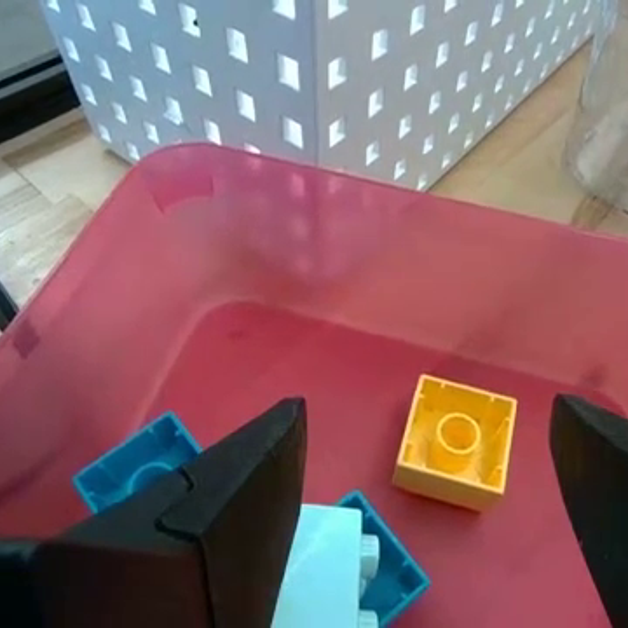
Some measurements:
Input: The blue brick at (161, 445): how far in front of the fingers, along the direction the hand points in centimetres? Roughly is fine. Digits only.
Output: 4
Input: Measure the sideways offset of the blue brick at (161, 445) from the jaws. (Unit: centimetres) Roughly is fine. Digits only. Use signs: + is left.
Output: 7
